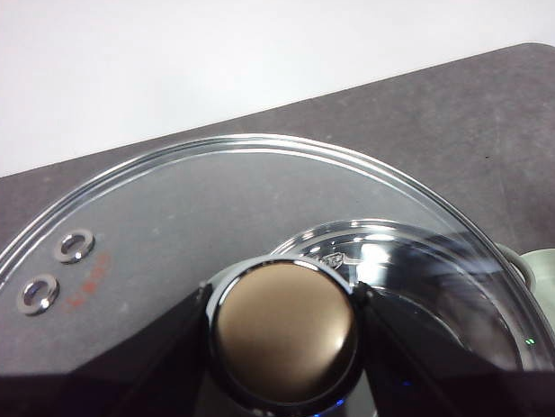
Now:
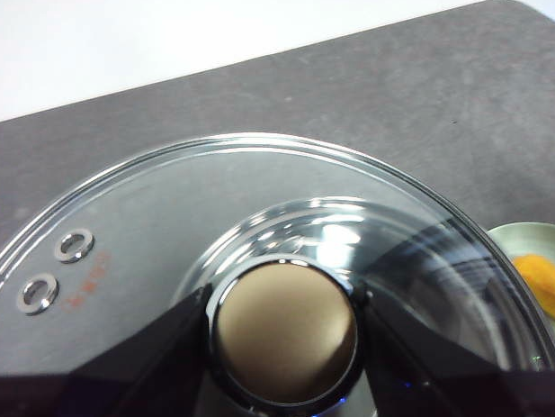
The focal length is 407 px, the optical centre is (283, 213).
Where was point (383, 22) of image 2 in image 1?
[417, 68]
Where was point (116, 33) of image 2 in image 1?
[180, 83]
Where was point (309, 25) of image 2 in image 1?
[348, 72]
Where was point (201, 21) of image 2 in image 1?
[252, 70]
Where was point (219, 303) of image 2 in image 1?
moved
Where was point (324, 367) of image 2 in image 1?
moved
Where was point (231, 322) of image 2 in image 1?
moved
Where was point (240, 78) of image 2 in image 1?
[285, 119]
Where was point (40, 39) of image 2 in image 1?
[118, 88]
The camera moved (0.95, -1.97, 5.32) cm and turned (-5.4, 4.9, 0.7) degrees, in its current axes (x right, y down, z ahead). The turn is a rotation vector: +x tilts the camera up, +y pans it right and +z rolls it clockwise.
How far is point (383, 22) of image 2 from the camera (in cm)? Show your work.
Same point in image 1: (417, 68)
Lens distortion: small
Without the rotation = (417, 68) rotated by (5.4, -4.9, -0.7) degrees = (382, 26)
Parallax in y = 26 - 22 = 4 px, too small to triangulate
Estimated depth: about 81.9 cm
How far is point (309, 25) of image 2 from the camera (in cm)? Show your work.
Same point in image 1: (348, 72)
Lens distortion: small
Without the rotation = (348, 72) rotated by (5.4, -4.9, -0.7) degrees = (312, 29)
Parallax in y = 29 - 25 = 4 px, too small to triangulate
Estimated depth: about 74.7 cm
